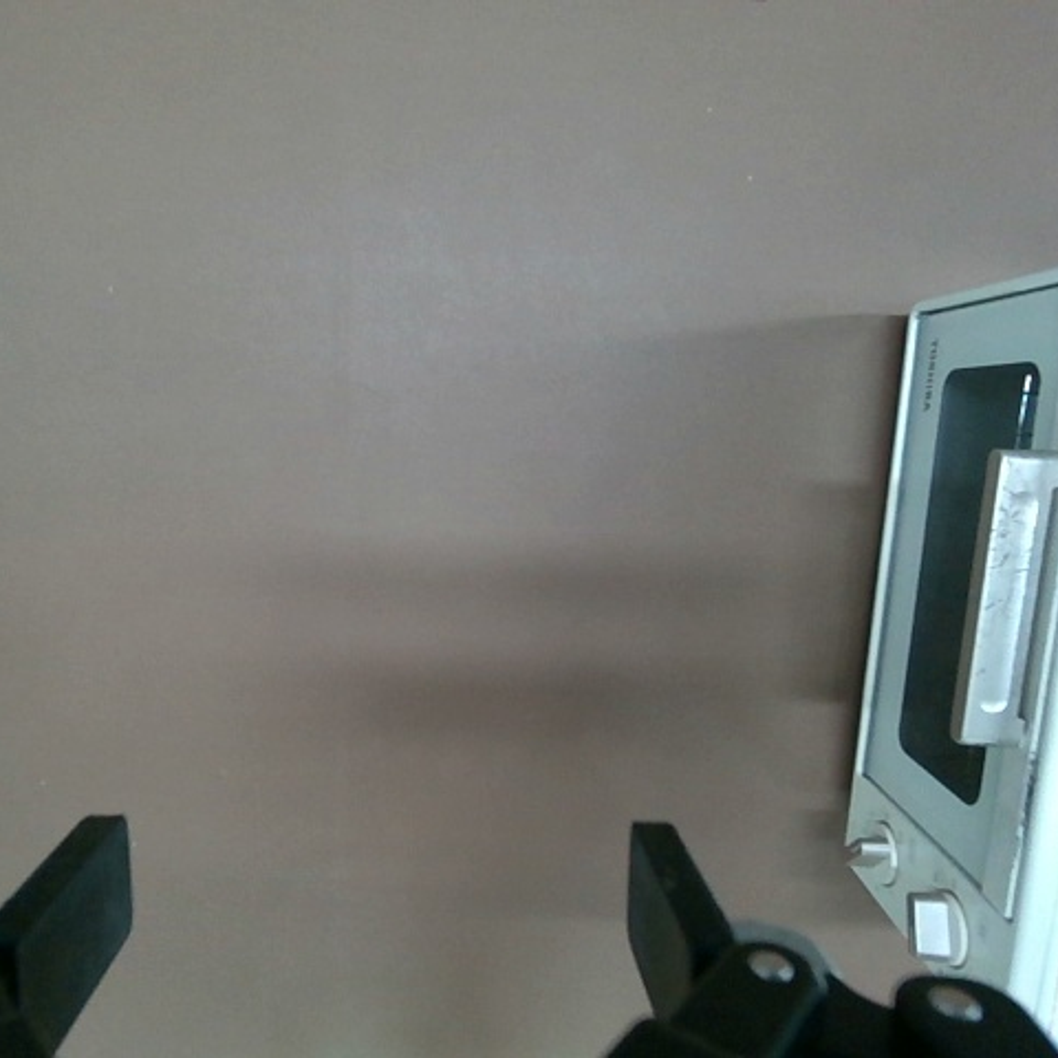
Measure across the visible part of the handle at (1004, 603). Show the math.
True size ≈ 13.4 cm
Endpoints: (982, 744), (1029, 451)
Size in the image = √((1029 − 982)² + (744 − 451)²) = 297 px
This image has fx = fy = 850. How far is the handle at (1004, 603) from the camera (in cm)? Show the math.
Distance from the camera = focal length × true size / size in the image = 850 × 13.4 / 297 = 38.4 cm
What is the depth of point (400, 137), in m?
0.536
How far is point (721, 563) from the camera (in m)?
0.565
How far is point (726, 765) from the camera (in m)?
0.583
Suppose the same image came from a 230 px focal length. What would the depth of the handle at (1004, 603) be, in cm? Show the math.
Distance from the camera = focal length × true size / size in the image = 230 × 13.4 / 297 = 10.4 cm
